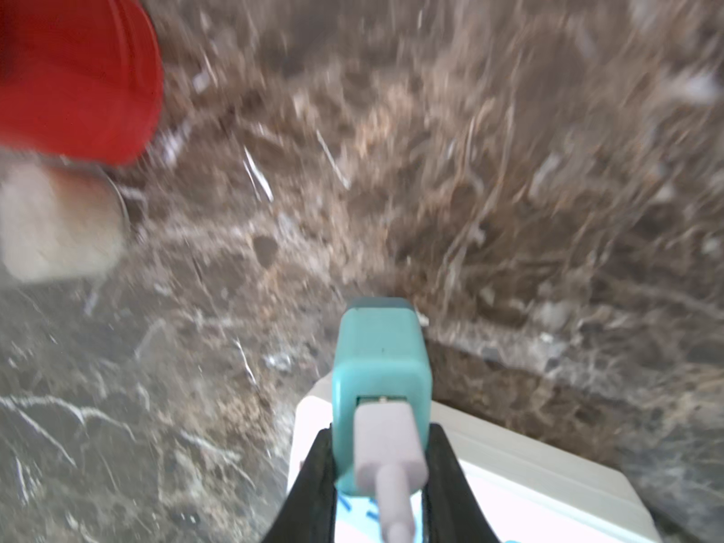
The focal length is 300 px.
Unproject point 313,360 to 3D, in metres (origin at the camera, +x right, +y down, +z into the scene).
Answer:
(-0.024, 0.042, 0.158)

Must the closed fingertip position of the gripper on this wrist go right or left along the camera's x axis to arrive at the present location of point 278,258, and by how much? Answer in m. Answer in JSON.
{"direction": "left", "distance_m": 0.049}

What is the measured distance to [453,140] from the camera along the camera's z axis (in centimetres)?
11.9

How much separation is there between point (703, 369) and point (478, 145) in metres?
0.107

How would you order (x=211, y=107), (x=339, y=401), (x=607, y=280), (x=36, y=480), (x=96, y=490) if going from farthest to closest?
(x=36, y=480) → (x=96, y=490) → (x=211, y=107) → (x=607, y=280) → (x=339, y=401)

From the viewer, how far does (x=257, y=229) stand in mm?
161

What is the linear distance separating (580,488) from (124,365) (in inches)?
10.43

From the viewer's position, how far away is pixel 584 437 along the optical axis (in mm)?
114

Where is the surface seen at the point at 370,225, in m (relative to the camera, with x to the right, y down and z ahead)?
(0.005, -0.019, 0.137)

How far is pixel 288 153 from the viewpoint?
0.487 feet

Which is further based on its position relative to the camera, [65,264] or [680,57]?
[65,264]

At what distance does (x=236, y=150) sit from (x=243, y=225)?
35mm

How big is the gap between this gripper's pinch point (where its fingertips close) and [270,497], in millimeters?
129

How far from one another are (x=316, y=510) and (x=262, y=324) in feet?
0.384

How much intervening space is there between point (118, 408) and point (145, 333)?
0.220ft

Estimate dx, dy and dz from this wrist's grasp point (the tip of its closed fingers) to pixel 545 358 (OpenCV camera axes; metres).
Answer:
(0.066, -0.018, 0.020)

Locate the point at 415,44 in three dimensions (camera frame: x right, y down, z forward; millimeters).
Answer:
(22, -85, 120)

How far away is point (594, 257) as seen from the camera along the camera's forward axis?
10.5cm

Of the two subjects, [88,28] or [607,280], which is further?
[88,28]

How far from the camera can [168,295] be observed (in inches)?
7.60

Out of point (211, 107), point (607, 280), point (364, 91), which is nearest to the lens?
point (607, 280)

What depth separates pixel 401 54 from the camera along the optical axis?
122 millimetres

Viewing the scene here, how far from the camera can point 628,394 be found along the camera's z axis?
4.19 inches

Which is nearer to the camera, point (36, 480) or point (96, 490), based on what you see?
point (96, 490)

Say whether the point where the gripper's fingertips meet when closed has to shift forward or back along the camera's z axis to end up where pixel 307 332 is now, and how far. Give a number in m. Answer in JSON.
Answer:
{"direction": "forward", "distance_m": 0.062}

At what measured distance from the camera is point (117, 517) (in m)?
0.247

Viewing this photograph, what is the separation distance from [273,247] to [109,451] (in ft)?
0.700
